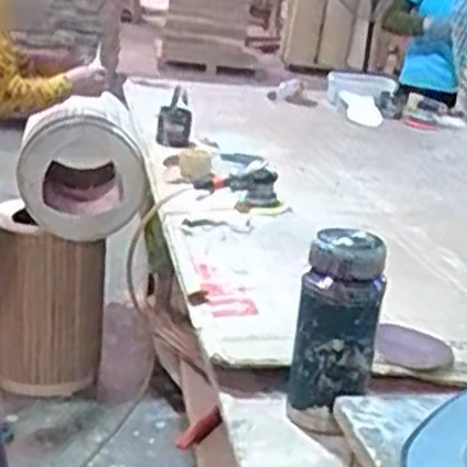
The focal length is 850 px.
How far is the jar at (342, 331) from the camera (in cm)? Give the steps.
Edge pixels: (351, 228), (322, 433)
Actual size: about 24.1 cm
Size in the image = sqrt((351 - 322)^2 + (433 - 228)^2) = 207 px
Depth = focal length * actual size / size in the image = 850 * 24.1 / 207 = 99.0 cm
